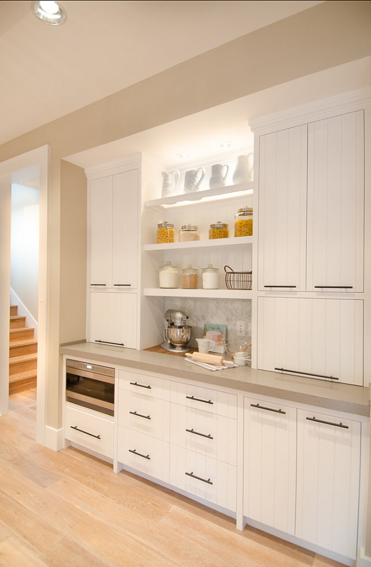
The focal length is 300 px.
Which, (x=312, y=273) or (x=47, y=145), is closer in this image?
(x=312, y=273)

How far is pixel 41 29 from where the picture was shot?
1619 mm

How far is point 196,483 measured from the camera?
6.12 ft

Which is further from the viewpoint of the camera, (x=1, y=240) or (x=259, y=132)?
(x=1, y=240)

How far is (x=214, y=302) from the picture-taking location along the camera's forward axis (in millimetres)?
2521

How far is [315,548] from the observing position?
1.57 meters

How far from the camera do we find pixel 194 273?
2.46 m

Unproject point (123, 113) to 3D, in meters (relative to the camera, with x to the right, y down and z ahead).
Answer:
(-0.45, -1.23, 2.15)

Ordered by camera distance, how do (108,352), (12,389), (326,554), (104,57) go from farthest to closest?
(12,389) > (108,352) > (104,57) > (326,554)

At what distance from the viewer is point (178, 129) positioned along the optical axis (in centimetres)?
204

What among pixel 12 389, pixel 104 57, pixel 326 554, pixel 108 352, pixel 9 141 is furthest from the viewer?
pixel 12 389

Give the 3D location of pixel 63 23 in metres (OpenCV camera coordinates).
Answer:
(-0.64, -1.37, 1.56)

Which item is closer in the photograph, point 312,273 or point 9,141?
point 312,273

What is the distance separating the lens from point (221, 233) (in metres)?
2.29

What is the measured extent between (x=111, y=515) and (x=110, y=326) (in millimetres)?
1347

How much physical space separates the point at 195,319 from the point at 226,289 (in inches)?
17.2

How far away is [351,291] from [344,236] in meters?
0.31

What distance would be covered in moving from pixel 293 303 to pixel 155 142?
60.9 inches

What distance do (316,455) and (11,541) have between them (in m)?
1.72

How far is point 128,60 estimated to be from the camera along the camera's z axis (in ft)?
6.02

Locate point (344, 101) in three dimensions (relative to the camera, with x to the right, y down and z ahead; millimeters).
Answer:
(873, -1005, 1633)

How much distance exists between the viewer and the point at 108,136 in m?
2.24

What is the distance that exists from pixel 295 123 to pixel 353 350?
1.37m
